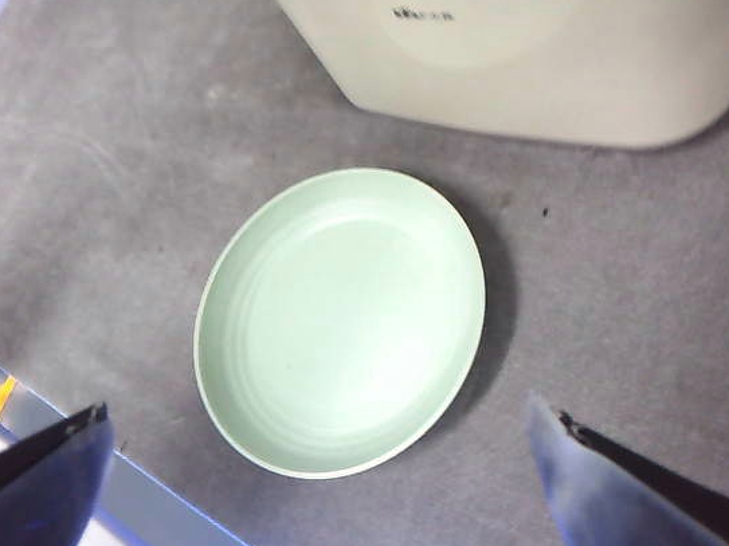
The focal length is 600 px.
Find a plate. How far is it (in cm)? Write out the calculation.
Position in the image: (341, 322)
Edge pixels: (224, 439), (455, 208)
Size in pixels = √((455 - 224)² + (439 - 208)²) = 327 px
Real size ≈ 19.7 cm
Depth = focal length × real size / size in pixels = 600 × 19.7 / 327 = 36.1 cm
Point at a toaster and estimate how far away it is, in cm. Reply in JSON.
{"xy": [517, 51], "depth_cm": 28.4}
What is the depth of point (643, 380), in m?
0.30
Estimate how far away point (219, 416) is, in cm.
38.4
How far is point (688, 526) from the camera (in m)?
0.09
